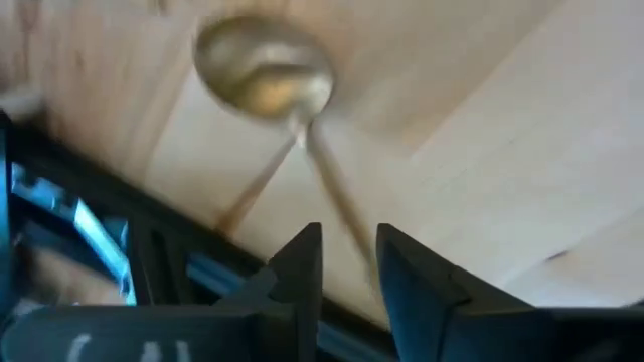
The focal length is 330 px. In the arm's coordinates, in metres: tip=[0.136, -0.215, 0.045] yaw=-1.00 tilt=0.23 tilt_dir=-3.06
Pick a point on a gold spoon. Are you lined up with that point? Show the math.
Gold spoon: at (264, 78)
Spot straight below the gripper: (359, 155)
Error right in the image ≈ -0.044 m
Error up in the image ≈ 0.038 m
Image right, in the arm's axes = (cos(yaw), sin(yaw)) = (cos(-1.00), sin(-1.00)) = (0.540, -0.841)
Image up, in the arm's axes = (-sin(yaw), cos(yaw)) = (0.841, 0.540)
Move = error right × image right + error up × image up = -0.044 × (0.540, -0.841) + 0.038 × (0.841, 0.540) = (0.008, 0.058) m
Target = tip + move = (0.136, -0.215) + (0.008, 0.058) = (0.144, -0.157) m
Distance to move = √(0.008² + 0.058²) = 0.059 m
Lined up (within 0.02 m)? 0.059 ≥ 0.02, so no
